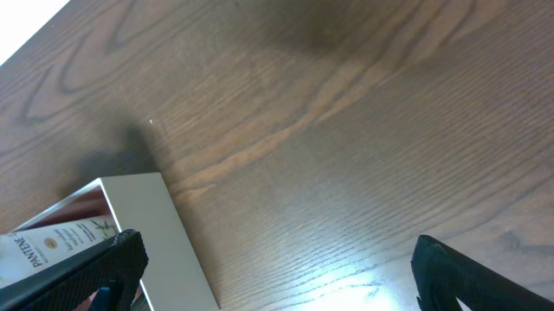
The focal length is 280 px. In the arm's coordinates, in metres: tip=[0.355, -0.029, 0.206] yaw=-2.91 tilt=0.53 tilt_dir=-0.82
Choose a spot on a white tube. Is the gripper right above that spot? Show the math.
White tube: at (37, 247)
Where the gripper would land: (331, 192)
Offset right in the picture ~ -0.232 m
Offset up in the picture ~ -0.041 m
Picture right, in the arm's axes = (cos(yaw), sin(yaw)) = (cos(-2.91), sin(-2.91)) = (-0.973, -0.230)
Picture up, in the arm's axes = (-sin(yaw), cos(yaw)) = (0.230, -0.973)
Move = offset right * picture right + offset up * picture up = -0.232 * (-0.973, -0.230) + (-0.041) * (0.230, -0.973) = (0.216, 0.093) m
Goal = tip + move = (0.355, -0.029) + (0.216, 0.093) = (0.571, 0.064) m
Distance to move = sqrt(0.216**2 + 0.093**2) = 0.235 m
Lined up (within 0.02 m)? 0.235 >= 0.02, so no
